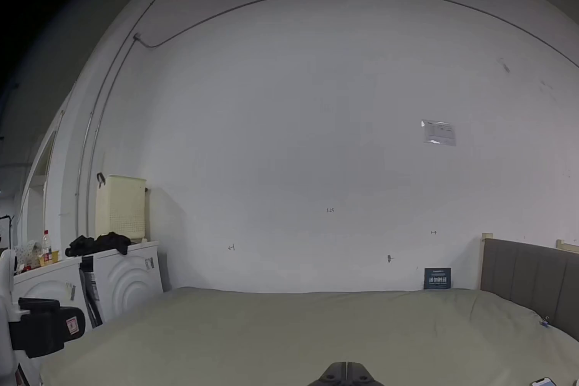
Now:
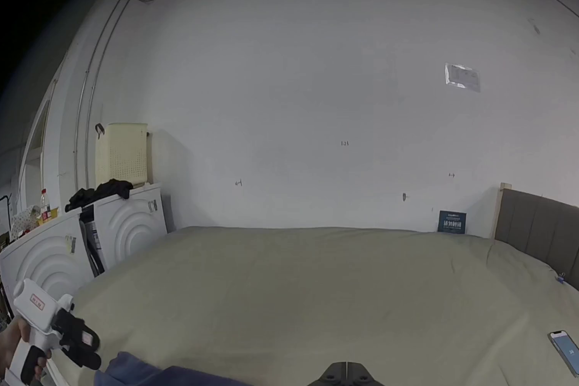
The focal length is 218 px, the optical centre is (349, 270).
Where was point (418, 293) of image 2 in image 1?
[401, 359]
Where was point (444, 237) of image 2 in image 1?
[430, 294]
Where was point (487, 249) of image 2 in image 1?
[472, 303]
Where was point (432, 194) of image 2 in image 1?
[415, 254]
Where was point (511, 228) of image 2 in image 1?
[495, 278]
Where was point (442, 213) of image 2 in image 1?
[427, 270]
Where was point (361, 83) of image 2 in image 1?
[343, 149]
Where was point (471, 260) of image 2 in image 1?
[455, 317]
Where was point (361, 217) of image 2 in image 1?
[349, 281]
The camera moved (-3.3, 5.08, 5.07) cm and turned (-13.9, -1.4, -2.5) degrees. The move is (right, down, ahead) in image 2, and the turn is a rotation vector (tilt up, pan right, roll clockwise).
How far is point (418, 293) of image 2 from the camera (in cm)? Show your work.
Same point in image 1: (401, 359)
Lens distortion: too large to triangulate
Estimated depth: about 55.2 cm
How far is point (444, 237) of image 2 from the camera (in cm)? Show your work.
Same point in image 1: (430, 294)
Lens distortion: too large to triangulate
Estimated depth: about 106.0 cm
